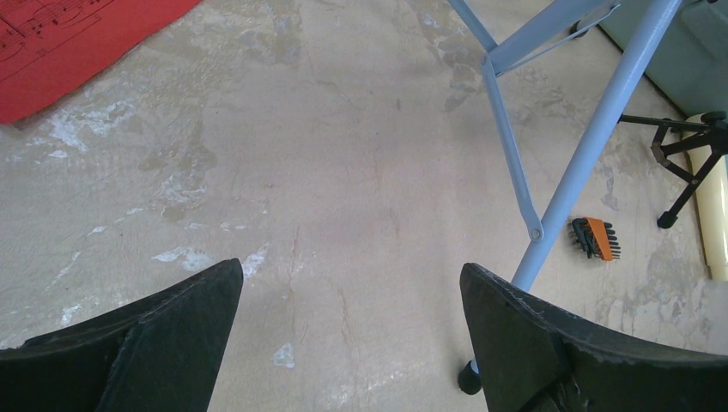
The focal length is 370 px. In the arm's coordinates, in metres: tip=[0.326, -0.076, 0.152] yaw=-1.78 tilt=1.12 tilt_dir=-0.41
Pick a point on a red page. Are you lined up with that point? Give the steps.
Red page: pixel (64, 36)
Where the gripper would land if it went straight down: (284, 282)
Offset right in the image ≈ -0.156 m
Offset up in the image ≈ 0.155 m
Image right, in the arm's axes = (cos(yaw), sin(yaw)) = (cos(-1.78), sin(-1.78)) = (-0.208, -0.978)
Image up, in the arm's axes = (-sin(yaw), cos(yaw)) = (0.978, -0.208)
Move = offset right * image right + offset up * image up = -0.156 * (-0.208, -0.978) + 0.155 * (0.978, -0.208) = (0.184, 0.120) m
New position = tip + move = (0.326, -0.076) + (0.184, 0.120) = (0.510, 0.044) m
Length of the move = sqrt(0.184^2 + 0.120^2) = 0.220 m
Lined up (within 0.02 m)? 0.220 >= 0.02, so no
